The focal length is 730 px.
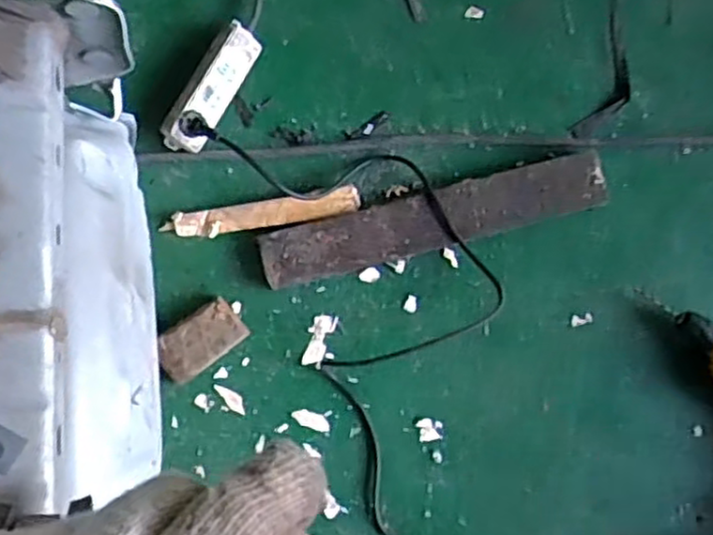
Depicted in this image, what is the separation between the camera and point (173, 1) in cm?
99.7

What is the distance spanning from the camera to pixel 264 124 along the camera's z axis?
100.3 cm

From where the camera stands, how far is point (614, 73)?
3.500 feet

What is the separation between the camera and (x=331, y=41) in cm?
102.8

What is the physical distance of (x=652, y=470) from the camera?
0.987m

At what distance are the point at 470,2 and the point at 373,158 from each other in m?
0.280

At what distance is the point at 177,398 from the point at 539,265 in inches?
20.24

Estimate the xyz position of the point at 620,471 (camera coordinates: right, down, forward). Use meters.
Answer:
(0.355, 0.274, 0.979)

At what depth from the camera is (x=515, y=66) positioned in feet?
3.461

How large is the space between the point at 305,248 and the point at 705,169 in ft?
1.951

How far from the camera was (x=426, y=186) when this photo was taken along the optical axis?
0.986m

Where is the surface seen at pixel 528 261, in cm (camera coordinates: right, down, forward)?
(23.5, -0.8, 99.4)

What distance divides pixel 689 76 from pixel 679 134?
0.087 m

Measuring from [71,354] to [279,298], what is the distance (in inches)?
15.94

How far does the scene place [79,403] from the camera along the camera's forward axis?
1.935 feet

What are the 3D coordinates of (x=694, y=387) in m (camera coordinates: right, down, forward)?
(0.472, 0.167, 1.016)

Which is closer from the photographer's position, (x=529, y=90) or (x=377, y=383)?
(x=377, y=383)

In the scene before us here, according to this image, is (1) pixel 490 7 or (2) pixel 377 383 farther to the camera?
(1) pixel 490 7

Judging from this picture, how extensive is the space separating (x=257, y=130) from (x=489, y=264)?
0.365m

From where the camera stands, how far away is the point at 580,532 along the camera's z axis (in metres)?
0.945

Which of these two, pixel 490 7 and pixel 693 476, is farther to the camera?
pixel 490 7
